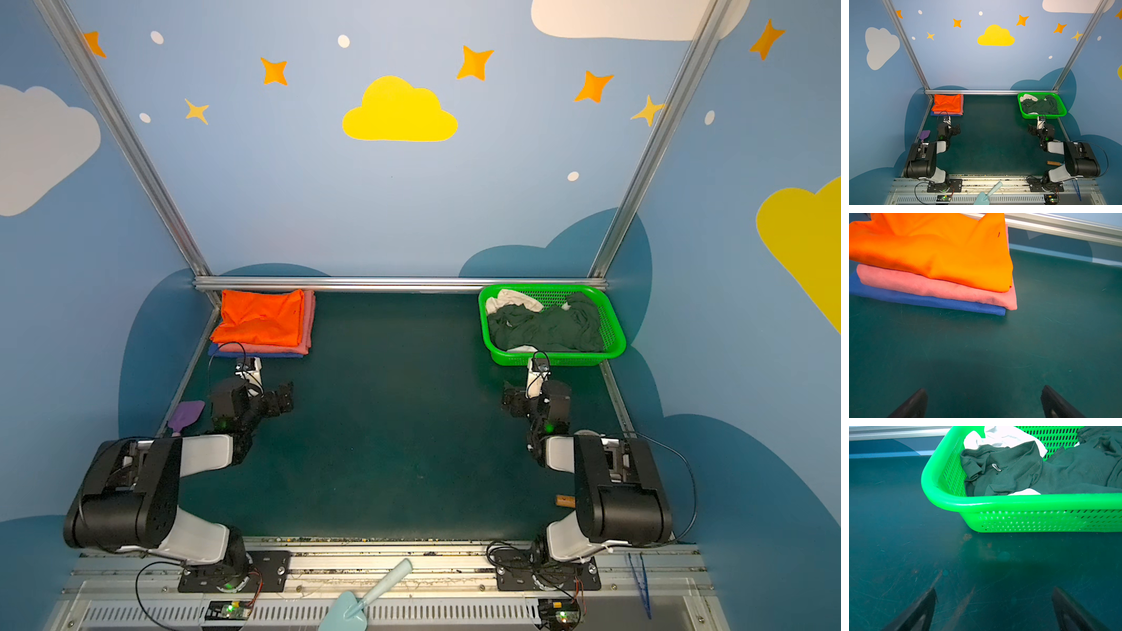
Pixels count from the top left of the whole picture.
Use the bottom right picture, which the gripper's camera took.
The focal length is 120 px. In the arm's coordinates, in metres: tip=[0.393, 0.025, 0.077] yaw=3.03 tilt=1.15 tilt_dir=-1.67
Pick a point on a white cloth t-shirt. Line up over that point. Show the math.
White cloth t-shirt: pixel (1005, 433)
Going straight down, the gripper lands at: (992, 608)
Error right in the image ~ 0.035 m
Error up in the image ~ 0.297 m
Image right, in the arm's axes = (cos(yaw), sin(yaw)) = (cos(3.03), sin(3.03)) = (-0.994, 0.111)
Image up, in the arm's axes = (-sin(yaw), cos(yaw)) = (-0.111, -0.994)
Move = error right * image right + error up * image up = 0.035 * (-0.994, 0.111) + 0.297 * (-0.111, -0.994) = (-0.068, -0.291) m
Target = tip + move = (0.393, 0.025) + (-0.068, -0.291) = (0.325, -0.266) m
Length of the move = sqrt((-0.068)**2 + (-0.291)**2) = 0.299 m
Lined up before the move (within 0.02 m)? 0.299 >= 0.02, so no
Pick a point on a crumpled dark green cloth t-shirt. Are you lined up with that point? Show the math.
Crumpled dark green cloth t-shirt: pixel (1071, 473)
Going straight down, the gripper lands at: (992, 608)
Error right in the image ~ 0.141 m
Error up in the image ~ 0.179 m
Image right, in the arm's axes = (cos(yaw), sin(yaw)) = (cos(3.03), sin(3.03)) = (-0.994, 0.111)
Image up, in the arm's axes = (-sin(yaw), cos(yaw)) = (-0.111, -0.994)
Move = error right * image right + error up * image up = 0.141 * (-0.994, 0.111) + 0.179 * (-0.111, -0.994) = (-0.160, -0.162) m
Target = tip + move = (0.393, 0.025) + (-0.160, -0.162) = (0.233, -0.137) m
Length of the move = sqrt((-0.160)**2 + (-0.162)**2) = 0.228 m
Lined up (within 0.02 m)? 0.228 >= 0.02, so no
